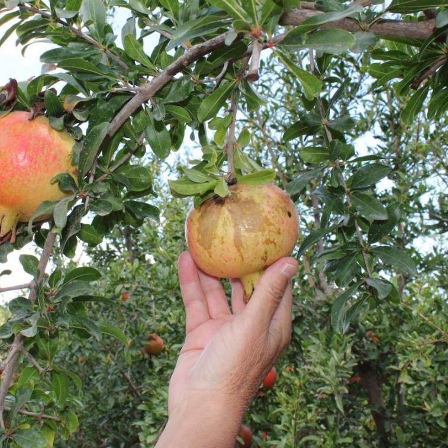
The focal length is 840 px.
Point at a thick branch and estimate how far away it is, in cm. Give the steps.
Position in the image: (373, 27)
Edges: (282, 16), (433, 31)
Apparent size = sqrt((433 - 282)^2 + (31 - 16)^2) = 152 px
Physical size: about 12.5 cm
Distance = focal length * physical size / apparent size = 840 * 12.5 / 152 = 69.1 cm
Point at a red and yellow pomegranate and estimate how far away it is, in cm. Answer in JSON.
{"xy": [15, 167], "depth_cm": 71.0}
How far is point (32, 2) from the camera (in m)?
0.740
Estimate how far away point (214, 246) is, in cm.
72.7
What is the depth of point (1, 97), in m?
0.746
